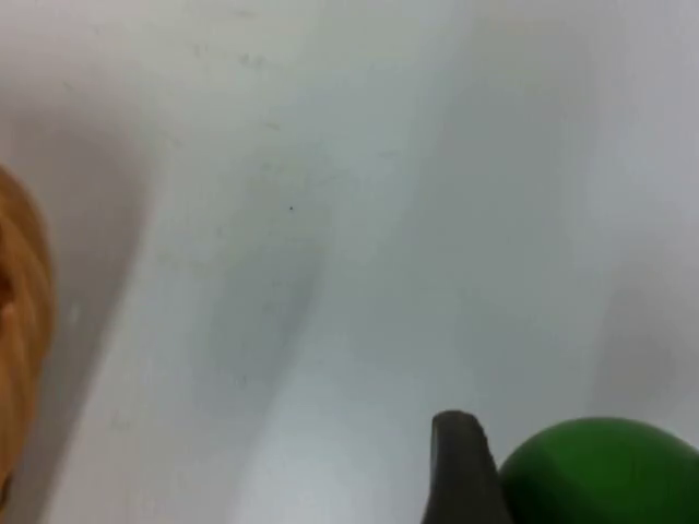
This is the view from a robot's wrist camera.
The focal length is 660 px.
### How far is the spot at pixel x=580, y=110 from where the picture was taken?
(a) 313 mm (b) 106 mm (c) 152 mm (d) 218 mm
(d)

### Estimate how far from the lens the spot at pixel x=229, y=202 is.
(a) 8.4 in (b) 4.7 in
(a)

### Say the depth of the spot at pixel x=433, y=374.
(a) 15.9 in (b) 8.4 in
(b)

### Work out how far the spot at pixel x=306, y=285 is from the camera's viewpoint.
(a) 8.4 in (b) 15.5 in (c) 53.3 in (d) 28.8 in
(a)

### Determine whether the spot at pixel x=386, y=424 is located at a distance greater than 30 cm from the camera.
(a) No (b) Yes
(a)

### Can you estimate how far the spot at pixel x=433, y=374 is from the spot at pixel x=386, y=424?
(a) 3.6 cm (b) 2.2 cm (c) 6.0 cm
(b)

